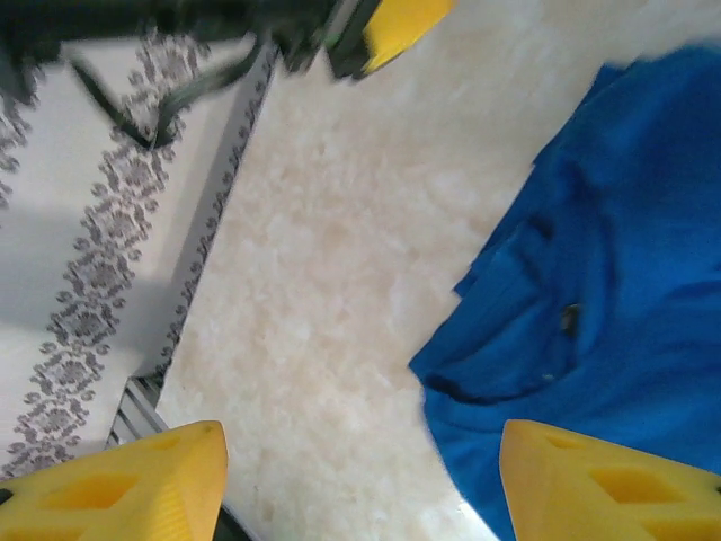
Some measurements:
how far left-right is the blue cloth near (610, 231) relative to the hand
(Unit: meters) Return JSON. Positive means right.
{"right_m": 0.130}
So how far away from us is the blue cloth in this picture (meters)? Return JSON.
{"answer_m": 0.229}
